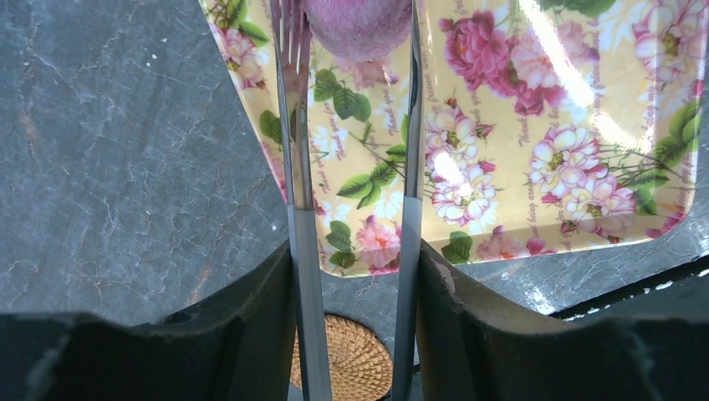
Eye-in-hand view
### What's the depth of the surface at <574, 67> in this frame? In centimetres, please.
17.1 cm.

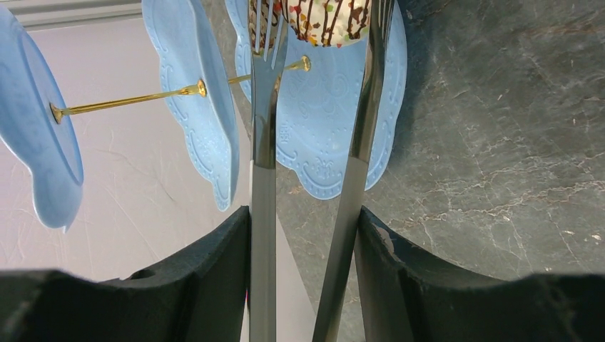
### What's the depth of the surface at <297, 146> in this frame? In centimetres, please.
35.4 cm.

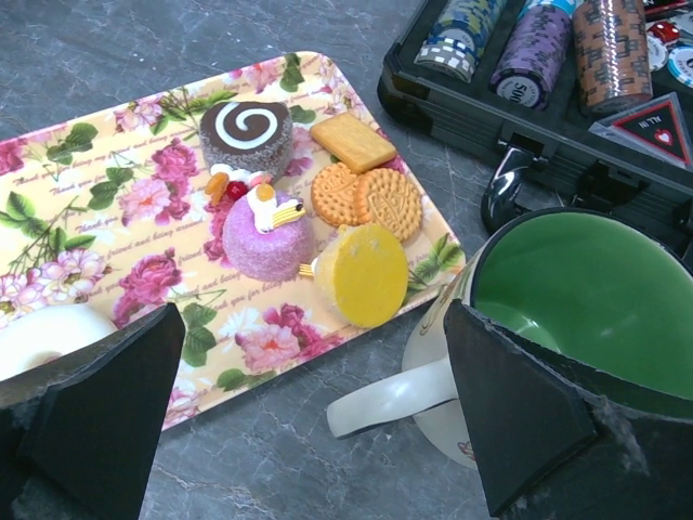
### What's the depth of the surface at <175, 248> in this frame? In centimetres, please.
28.2 cm.

